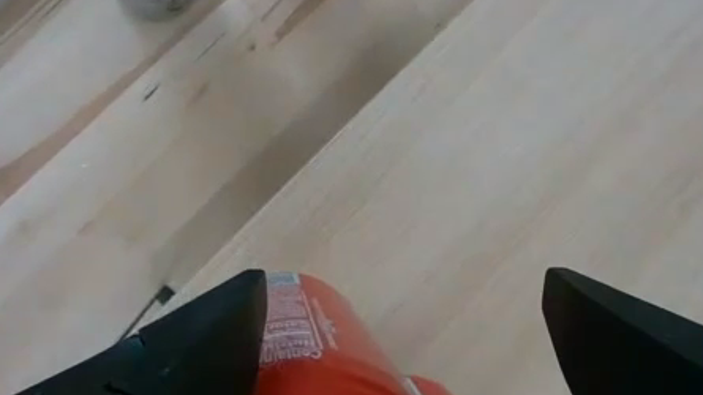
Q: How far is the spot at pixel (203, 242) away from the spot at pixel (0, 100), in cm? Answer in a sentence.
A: Measured point to point, the spot at pixel (203, 242) and the spot at pixel (0, 100) are 15.3 cm apart.
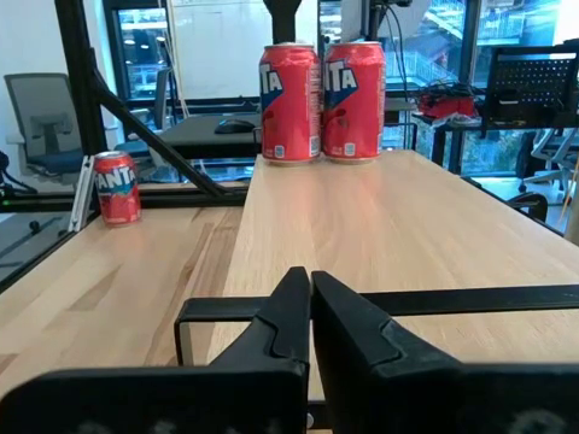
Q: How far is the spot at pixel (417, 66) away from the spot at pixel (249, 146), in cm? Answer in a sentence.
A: Measured point to point, the spot at pixel (417, 66) and the spot at pixel (249, 146) are 262.9 cm apart.
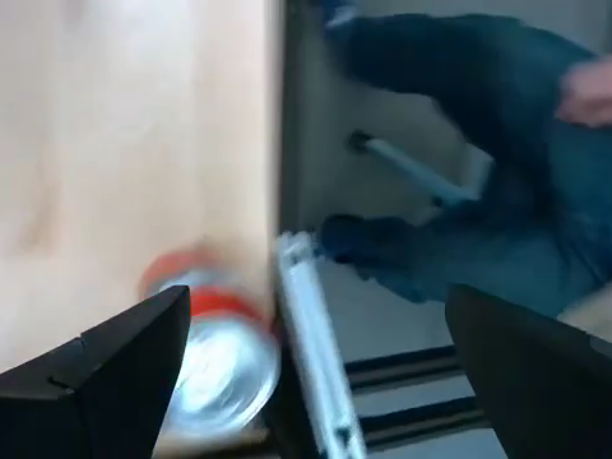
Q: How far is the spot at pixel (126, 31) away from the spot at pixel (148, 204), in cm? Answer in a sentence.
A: Measured point to point, the spot at pixel (126, 31) and the spot at pixel (148, 204) are 10.8 cm apart.
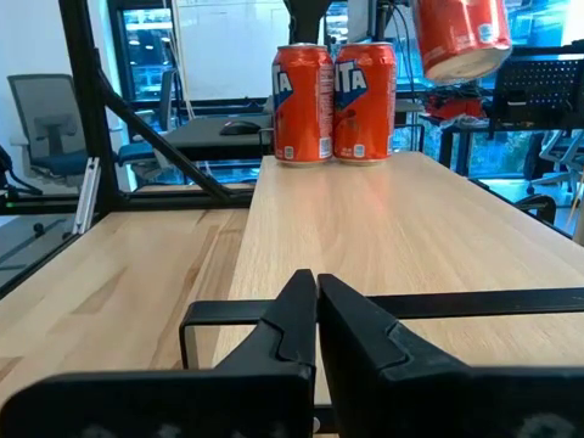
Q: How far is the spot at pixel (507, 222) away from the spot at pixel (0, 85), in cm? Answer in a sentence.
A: Measured point to point, the spot at pixel (507, 222) and the spot at pixel (0, 85) are 297.2 cm apart.
